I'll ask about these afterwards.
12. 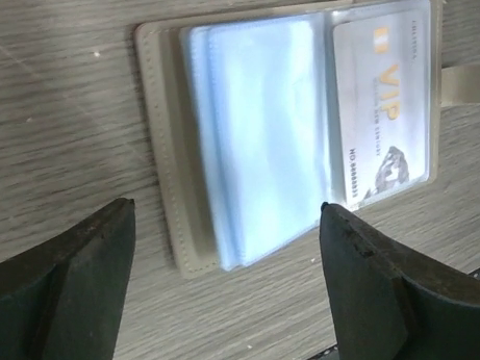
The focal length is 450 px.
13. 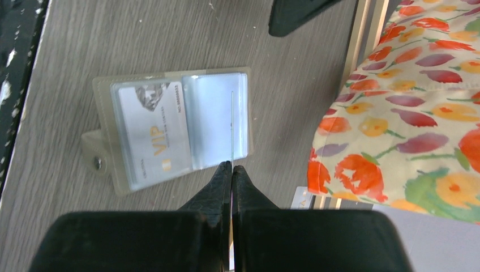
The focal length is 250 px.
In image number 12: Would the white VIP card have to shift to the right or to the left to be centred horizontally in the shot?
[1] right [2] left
2
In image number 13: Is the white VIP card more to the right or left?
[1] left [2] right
1
